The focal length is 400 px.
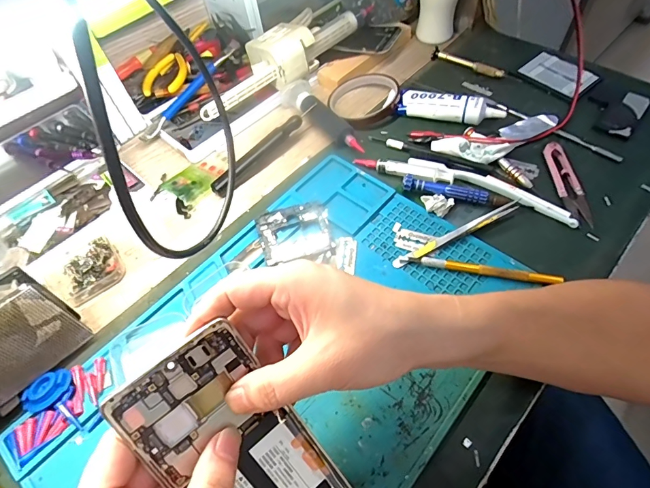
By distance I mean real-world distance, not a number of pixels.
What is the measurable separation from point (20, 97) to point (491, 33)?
0.57 m

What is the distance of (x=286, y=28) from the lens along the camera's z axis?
0.48 m

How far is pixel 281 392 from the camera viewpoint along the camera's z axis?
0.20 meters

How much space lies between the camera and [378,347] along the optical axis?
0.20 meters

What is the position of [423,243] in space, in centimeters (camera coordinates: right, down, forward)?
(9.1, 0.0, 36.9)

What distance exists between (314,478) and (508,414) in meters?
0.15

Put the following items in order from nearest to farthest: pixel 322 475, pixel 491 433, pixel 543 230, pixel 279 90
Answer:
pixel 322 475 → pixel 491 433 → pixel 543 230 → pixel 279 90

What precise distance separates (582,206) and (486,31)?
1.039ft

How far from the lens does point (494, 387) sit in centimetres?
29.7

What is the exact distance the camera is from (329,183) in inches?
16.51

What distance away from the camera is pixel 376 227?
38.7cm

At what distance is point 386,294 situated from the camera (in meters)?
0.22

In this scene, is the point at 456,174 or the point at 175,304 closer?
the point at 175,304

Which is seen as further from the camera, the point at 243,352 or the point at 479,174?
the point at 479,174

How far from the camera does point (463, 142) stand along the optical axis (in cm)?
41.3

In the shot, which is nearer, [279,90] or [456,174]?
[456,174]

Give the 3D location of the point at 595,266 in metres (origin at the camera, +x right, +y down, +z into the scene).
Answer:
(0.235, 0.020, 0.342)

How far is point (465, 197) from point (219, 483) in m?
0.31

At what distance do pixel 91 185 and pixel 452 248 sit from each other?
0.39m

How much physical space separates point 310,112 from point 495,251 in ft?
0.85

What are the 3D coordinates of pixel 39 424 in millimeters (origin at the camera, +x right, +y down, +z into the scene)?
(-214, 135, 310)

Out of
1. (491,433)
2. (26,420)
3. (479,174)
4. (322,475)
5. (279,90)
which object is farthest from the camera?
(279,90)

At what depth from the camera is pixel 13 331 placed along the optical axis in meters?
0.29
